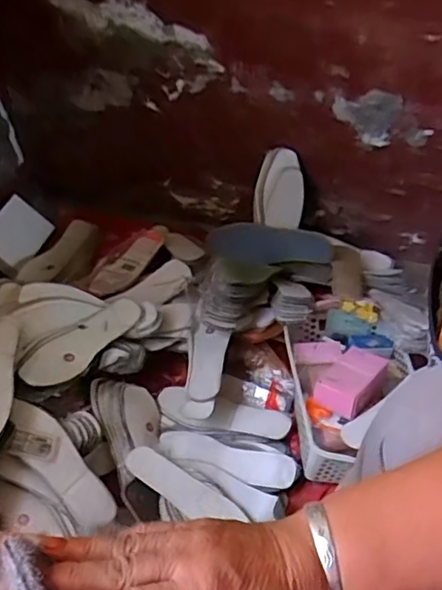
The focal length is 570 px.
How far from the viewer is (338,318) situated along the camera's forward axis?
3.219 ft

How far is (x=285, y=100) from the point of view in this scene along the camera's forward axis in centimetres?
106.7

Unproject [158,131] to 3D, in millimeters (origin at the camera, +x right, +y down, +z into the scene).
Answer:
(-121, -314, 1211)

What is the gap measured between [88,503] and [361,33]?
2.680ft

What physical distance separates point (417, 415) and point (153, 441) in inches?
21.63

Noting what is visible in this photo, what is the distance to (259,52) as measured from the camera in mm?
1035

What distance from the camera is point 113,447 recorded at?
2.876 ft

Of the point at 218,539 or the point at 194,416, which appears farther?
the point at 194,416

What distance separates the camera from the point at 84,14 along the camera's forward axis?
1114 millimetres

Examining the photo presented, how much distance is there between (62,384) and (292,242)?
48.3 centimetres

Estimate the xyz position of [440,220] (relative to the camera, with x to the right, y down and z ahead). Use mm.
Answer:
(412, -134, 1093)

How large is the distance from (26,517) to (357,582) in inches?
23.58

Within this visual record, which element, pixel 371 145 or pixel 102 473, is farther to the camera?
pixel 371 145

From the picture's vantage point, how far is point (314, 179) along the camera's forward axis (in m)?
1.15

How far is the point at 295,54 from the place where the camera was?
1017 mm

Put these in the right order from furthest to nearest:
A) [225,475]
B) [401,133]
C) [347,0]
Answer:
[401,133] > [347,0] > [225,475]

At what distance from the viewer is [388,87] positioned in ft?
3.27

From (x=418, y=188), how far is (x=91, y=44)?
65.3cm

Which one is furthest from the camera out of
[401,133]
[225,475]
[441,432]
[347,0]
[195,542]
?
[401,133]

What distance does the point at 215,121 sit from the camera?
1.15 metres

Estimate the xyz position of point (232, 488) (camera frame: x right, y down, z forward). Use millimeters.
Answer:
(16, 289, 821)

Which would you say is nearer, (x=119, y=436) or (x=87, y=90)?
(x=119, y=436)

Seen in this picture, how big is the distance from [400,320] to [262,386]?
253 millimetres
